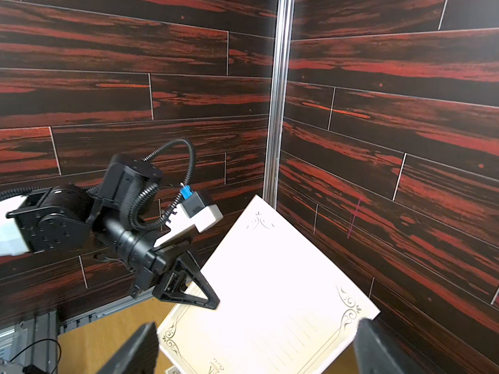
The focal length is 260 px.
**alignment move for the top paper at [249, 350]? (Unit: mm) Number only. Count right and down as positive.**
(-3, 248)

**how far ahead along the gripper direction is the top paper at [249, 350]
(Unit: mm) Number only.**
155

